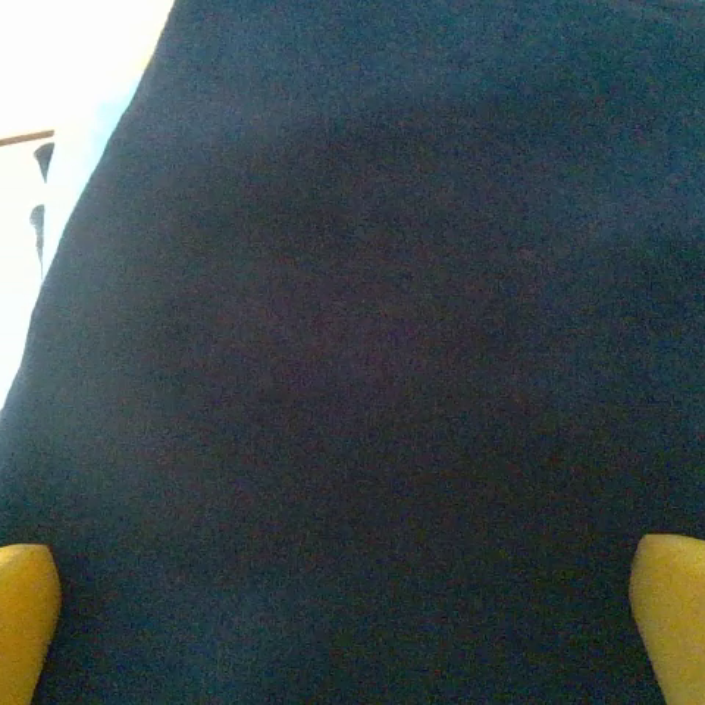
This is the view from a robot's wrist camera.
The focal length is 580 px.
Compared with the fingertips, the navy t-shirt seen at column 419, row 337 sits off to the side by 0.014 m to the right.
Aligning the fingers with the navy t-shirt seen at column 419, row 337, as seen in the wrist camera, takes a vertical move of 0.029 m up.
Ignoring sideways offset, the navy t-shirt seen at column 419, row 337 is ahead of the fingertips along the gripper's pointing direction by 0.028 m.
